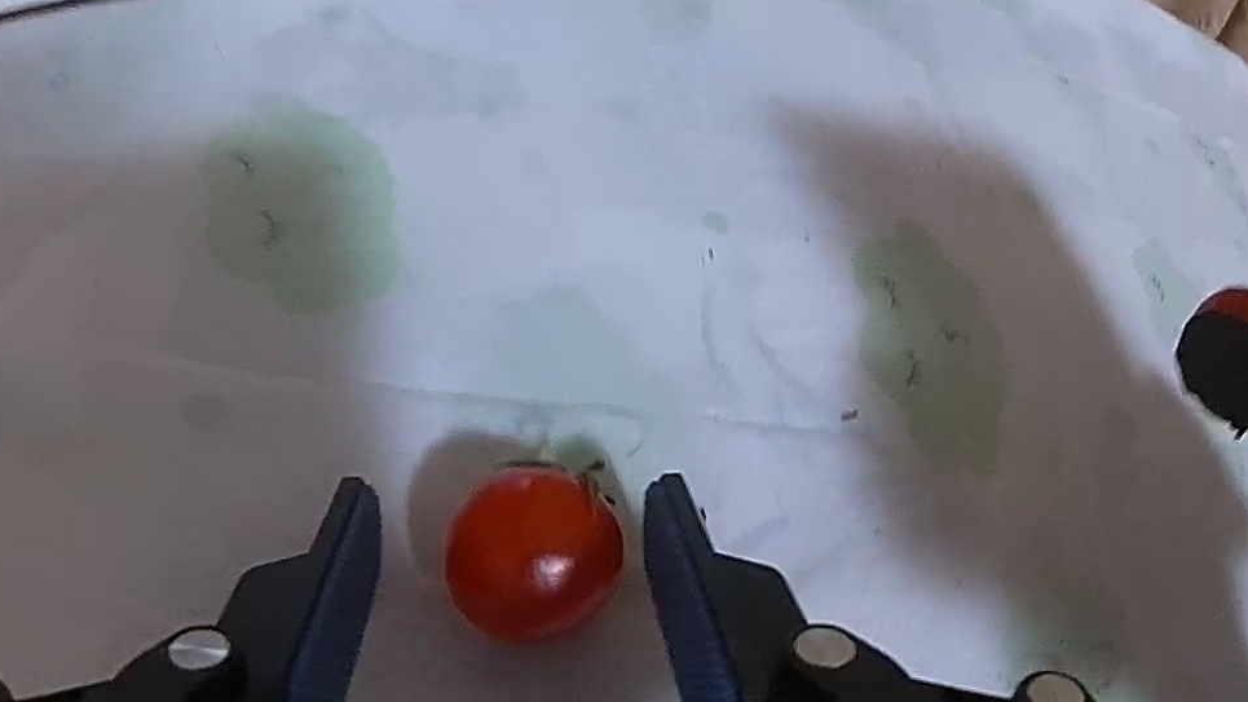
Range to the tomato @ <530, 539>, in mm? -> approximately 111 millimetres
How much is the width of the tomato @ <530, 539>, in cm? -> approximately 2.8 centimetres
